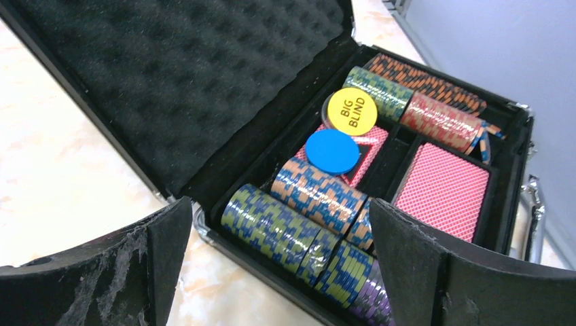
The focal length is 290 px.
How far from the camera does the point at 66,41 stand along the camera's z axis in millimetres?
141

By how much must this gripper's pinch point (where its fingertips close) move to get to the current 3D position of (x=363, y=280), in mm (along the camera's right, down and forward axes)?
(52, 52, 36)

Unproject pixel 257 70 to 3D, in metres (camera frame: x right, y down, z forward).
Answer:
(-0.027, -0.082, 0.256)

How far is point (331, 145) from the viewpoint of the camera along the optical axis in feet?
0.91

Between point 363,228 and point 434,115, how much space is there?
5.87 inches

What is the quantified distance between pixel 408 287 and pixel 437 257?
26mm

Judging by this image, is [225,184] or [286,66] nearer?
[225,184]

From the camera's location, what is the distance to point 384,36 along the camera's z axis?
44.6cm

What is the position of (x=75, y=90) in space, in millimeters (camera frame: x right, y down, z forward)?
(-109, -38, 149)

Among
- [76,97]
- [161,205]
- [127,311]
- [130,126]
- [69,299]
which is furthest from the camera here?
[161,205]

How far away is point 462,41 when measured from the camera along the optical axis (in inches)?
17.00

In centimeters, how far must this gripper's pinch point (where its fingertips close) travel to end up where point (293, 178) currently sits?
8.0

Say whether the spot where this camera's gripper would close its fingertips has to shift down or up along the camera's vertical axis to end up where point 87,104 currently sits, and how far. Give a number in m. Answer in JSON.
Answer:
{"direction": "up", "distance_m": 0.052}

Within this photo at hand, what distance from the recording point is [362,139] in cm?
28.9

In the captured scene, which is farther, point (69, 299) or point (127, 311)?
point (127, 311)

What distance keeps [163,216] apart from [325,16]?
0.946 ft

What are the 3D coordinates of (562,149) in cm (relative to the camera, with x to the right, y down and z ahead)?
(28.8, -1.7, 30.5)

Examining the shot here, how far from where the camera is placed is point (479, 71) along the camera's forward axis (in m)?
0.40

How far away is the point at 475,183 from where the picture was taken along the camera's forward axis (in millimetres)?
265

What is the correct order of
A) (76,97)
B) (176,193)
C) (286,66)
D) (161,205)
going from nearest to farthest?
(76,97) → (176,193) → (161,205) → (286,66)

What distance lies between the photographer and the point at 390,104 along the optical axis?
0.971 feet

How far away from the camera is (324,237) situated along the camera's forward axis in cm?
20.1

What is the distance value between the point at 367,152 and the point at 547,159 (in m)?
0.21

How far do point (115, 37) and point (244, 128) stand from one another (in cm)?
12.0

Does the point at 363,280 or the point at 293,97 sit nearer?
the point at 363,280

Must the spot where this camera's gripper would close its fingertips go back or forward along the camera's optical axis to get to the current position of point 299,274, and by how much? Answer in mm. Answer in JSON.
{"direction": "forward", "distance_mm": 49}

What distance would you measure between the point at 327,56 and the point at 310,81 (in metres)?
0.05
